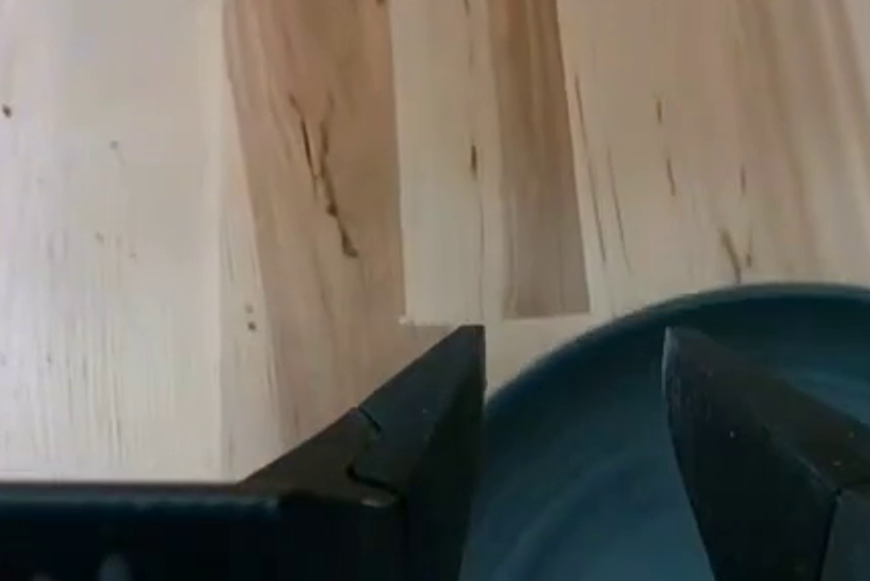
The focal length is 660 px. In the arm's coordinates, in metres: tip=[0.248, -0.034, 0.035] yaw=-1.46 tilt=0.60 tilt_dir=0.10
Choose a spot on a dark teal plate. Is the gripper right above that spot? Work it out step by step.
Dark teal plate: at (581, 527)
Going straight down, the gripper lands at: (568, 370)
Gap right in the image ≈ 0.002 m
Gap up in the image ≈ -0.033 m
Image right, in the arm's axes = (cos(yaw), sin(yaw)) = (cos(-1.46), sin(-1.46)) = (0.111, -0.994)
Image up, in the arm's axes = (-sin(yaw), cos(yaw)) = (0.994, 0.111)
Move = gap right × image right + gap up × image up = 0.002 × (0.111, -0.994) + (-0.033) × (0.994, 0.111) = (-0.033, -0.006) m
Goal = tip + move = (0.248, -0.034) + (-0.033, -0.006) = (0.215, -0.040) m
Length of the move = √((-0.033)² + (-0.006)²) = 0.034 m
Lined up (within 0.02 m)? 0.034 ≥ 0.02, so no
